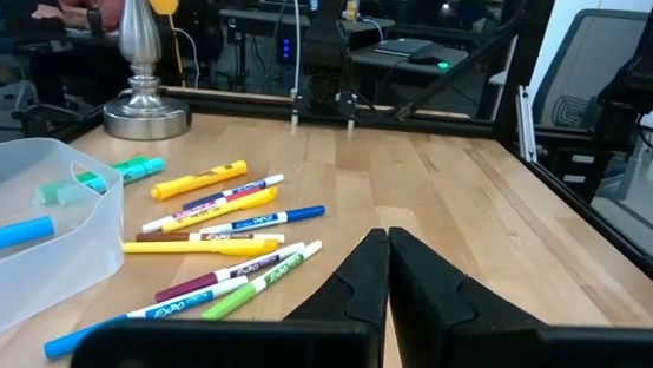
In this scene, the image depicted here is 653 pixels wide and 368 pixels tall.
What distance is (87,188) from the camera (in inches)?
14.28

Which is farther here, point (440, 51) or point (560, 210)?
point (440, 51)

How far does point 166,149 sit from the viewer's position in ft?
1.905

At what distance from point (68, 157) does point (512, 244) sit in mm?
461

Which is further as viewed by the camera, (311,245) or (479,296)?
(311,245)

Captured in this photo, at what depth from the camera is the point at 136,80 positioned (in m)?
0.613

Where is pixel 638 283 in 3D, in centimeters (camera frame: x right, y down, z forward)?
(32.2, 10.3, 37.7)

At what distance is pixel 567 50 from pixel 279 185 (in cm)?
111.8

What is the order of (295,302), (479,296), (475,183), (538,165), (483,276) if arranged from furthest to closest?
(538,165), (475,183), (483,276), (295,302), (479,296)

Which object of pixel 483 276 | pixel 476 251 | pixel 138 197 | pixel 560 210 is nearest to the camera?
pixel 483 276

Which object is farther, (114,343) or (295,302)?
(295,302)

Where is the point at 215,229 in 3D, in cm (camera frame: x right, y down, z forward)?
(-11.2, 4.6, 39.2)

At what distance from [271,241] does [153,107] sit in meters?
0.373

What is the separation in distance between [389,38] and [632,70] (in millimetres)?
1176

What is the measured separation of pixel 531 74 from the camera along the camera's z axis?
0.707m

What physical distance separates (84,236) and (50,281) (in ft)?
0.126

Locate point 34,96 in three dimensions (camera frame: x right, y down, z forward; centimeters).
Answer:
(-45.5, -13.7, 60.9)

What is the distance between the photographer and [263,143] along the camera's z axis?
0.637 meters

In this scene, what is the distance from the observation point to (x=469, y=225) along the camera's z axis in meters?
0.453

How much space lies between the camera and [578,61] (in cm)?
112.5

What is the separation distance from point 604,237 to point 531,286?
18.2 cm

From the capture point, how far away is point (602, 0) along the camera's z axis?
4.119ft

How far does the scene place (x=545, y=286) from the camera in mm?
361
